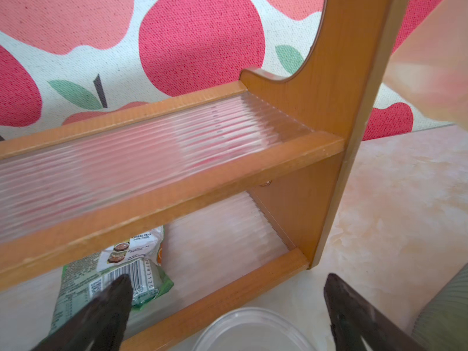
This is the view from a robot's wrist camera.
- Please say if the green printed packet seen at column 134, row 257 is on the left or right of the tool.
a: right
b: left
- b: left
- What is the remaining forward travel for the fingers to reach the green printed packet seen at column 134, row 257?
a: 7.8cm
b: 5.1cm
- a: 7.8cm
